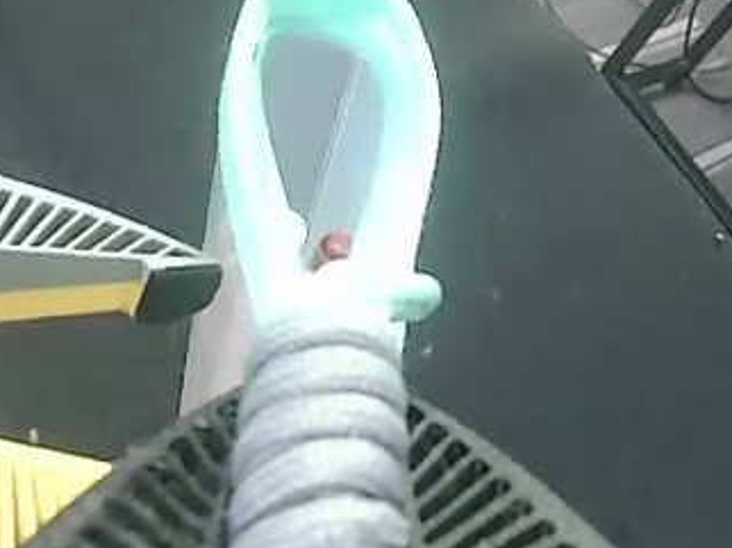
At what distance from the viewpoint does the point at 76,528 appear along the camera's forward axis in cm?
9.9

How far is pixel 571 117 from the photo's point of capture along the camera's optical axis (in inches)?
22.30

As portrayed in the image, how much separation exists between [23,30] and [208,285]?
31.9cm

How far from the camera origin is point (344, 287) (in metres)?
0.116

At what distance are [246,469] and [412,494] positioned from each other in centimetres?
1.7

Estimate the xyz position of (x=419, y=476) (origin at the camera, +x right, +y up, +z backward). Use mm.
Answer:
(5, -21, -107)

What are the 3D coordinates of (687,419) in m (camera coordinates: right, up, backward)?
(0.152, -0.069, -0.489)

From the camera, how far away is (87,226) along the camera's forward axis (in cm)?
20.1

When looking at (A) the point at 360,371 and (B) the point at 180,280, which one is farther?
(B) the point at 180,280

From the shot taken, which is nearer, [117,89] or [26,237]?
[26,237]

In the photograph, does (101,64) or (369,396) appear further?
(101,64)

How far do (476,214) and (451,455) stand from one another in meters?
0.406

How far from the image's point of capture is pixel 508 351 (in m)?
0.476

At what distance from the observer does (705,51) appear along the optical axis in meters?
1.746

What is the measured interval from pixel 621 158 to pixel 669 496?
190 millimetres

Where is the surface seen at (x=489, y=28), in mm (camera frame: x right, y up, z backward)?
(71, 140, -581)

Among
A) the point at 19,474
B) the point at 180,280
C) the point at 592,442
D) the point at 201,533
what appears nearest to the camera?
the point at 201,533

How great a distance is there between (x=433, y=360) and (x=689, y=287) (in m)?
0.158

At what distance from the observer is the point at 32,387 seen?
15.54 inches

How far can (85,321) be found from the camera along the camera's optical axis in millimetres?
414

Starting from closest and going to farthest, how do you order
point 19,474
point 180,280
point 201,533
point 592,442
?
point 201,533 < point 19,474 < point 180,280 < point 592,442

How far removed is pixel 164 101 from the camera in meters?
0.485

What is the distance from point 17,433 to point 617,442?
0.256 meters
